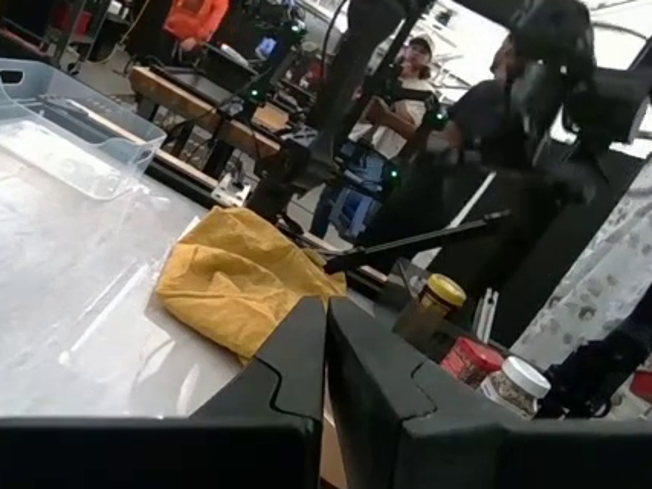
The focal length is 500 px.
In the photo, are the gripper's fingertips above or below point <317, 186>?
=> below
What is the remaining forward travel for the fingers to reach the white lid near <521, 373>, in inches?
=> 11.8 in
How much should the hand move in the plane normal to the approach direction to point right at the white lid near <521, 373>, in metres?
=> right: 0.215 m and down: 0.228 m
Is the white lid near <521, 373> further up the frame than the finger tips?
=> no
